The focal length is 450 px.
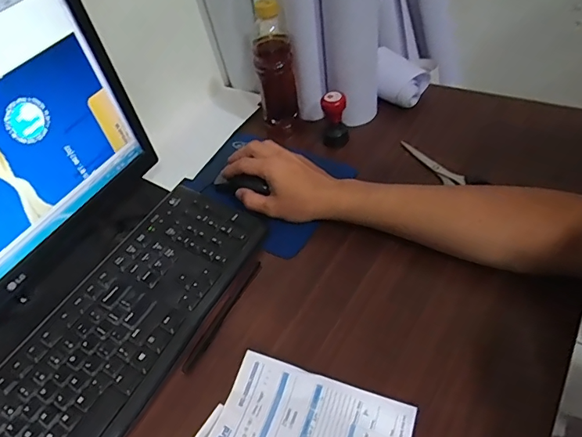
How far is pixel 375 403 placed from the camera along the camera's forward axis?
40.3cm

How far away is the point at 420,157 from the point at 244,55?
0.33 metres

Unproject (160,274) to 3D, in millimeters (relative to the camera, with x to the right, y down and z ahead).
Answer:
(-149, 64, 504)

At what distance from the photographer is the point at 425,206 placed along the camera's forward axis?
49.2 cm

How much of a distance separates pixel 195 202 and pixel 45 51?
237mm

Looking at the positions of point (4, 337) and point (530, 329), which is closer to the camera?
point (530, 329)

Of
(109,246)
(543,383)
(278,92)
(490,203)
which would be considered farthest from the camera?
(278,92)

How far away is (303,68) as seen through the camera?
0.66m

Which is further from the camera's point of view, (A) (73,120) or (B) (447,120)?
(B) (447,120)

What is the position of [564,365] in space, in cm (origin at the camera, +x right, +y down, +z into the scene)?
(24.7, 13.3, 42.5)

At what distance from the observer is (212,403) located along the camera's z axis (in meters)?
0.42

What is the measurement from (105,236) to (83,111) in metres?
0.18

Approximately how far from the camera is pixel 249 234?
21.01 inches

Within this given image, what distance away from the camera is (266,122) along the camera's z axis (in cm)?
68.5

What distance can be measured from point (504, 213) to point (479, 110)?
245 mm

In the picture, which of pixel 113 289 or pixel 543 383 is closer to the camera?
pixel 543 383

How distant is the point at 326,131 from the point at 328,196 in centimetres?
15.8

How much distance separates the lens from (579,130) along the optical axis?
23.68 inches

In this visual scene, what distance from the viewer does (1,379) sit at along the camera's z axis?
428mm

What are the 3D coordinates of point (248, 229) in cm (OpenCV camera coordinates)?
(-5.2, 1.3, 54.0)

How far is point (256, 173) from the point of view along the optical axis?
55.3 centimetres

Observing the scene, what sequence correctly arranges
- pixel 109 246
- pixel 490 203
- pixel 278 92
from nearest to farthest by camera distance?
1. pixel 490 203
2. pixel 109 246
3. pixel 278 92

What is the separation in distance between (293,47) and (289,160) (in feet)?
0.62
